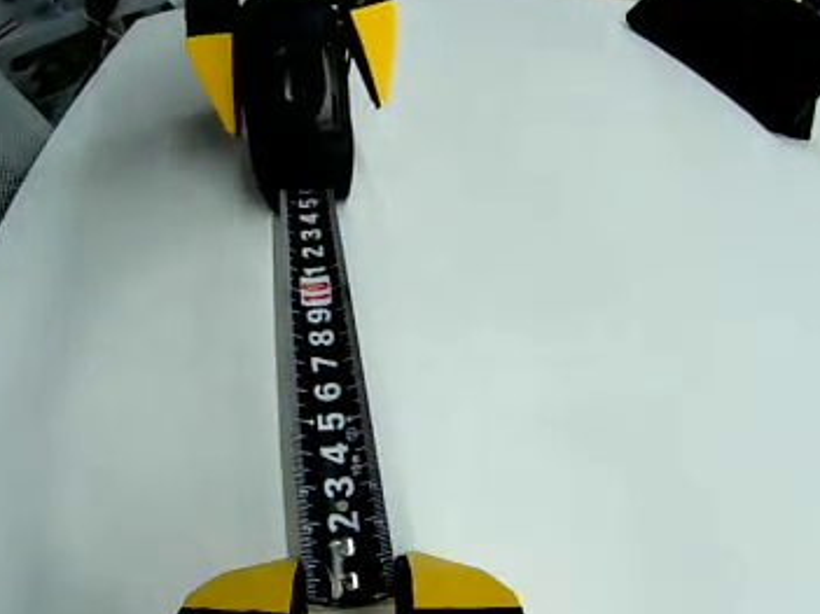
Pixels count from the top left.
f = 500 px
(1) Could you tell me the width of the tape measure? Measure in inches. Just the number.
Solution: 1.0
